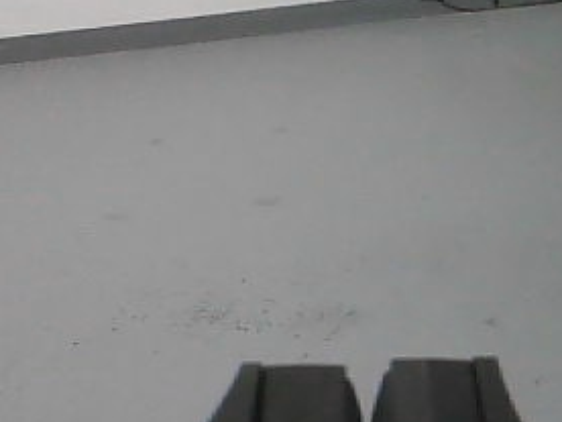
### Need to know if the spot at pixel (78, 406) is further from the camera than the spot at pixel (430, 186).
no

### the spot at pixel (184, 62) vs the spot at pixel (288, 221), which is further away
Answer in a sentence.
The spot at pixel (184, 62) is the farther one.

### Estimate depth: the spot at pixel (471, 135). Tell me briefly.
Depth: 2.49 m.

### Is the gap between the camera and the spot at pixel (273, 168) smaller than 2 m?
no

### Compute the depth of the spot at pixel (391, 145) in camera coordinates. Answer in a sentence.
The camera is 2.49 m from the spot at pixel (391, 145).

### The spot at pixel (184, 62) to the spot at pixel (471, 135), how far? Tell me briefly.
roughly 1.19 m

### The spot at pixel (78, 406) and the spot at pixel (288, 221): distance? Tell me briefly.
Best guess: 0.68 m.

